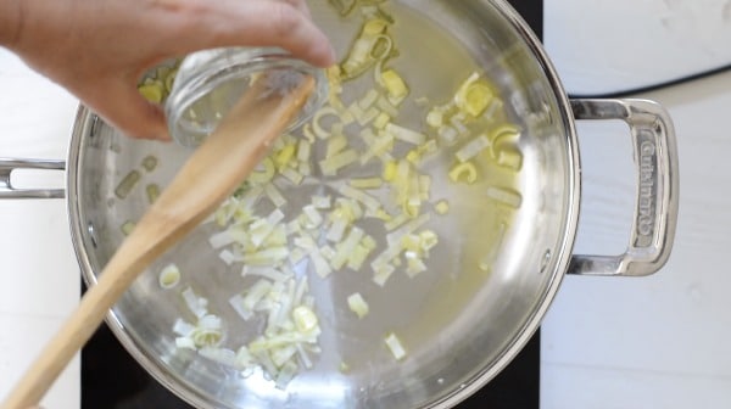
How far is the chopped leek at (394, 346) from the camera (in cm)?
82.3
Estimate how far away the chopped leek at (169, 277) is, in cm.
81.1
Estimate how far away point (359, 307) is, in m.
0.82
